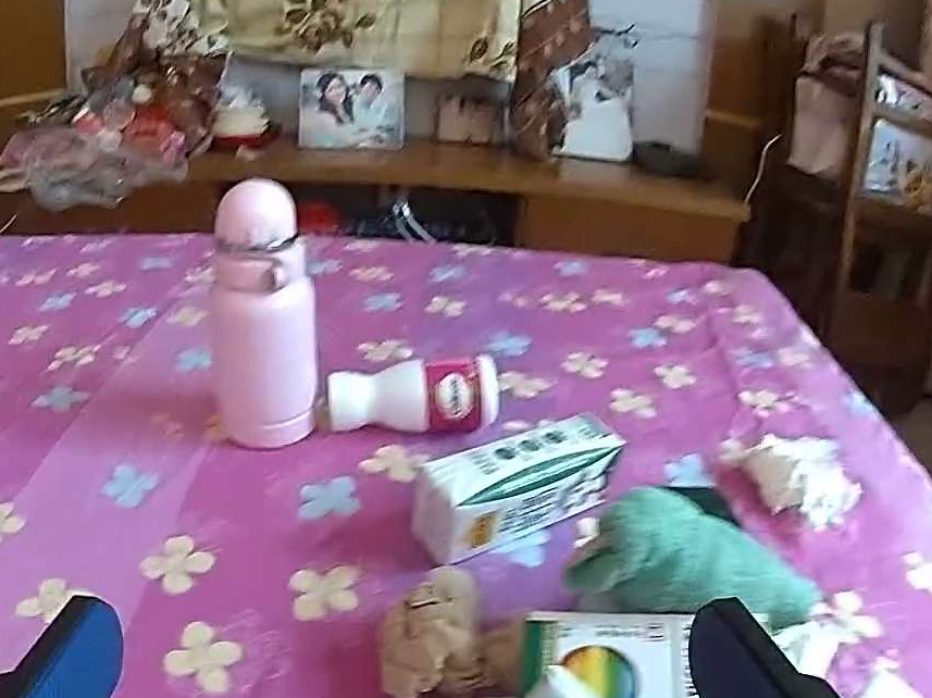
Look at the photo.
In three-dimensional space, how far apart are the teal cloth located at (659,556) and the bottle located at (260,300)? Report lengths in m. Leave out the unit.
0.255
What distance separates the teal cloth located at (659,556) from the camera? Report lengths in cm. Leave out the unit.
23.9
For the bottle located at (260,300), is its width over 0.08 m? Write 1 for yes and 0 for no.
0
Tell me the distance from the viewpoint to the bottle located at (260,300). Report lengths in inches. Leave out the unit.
14.8
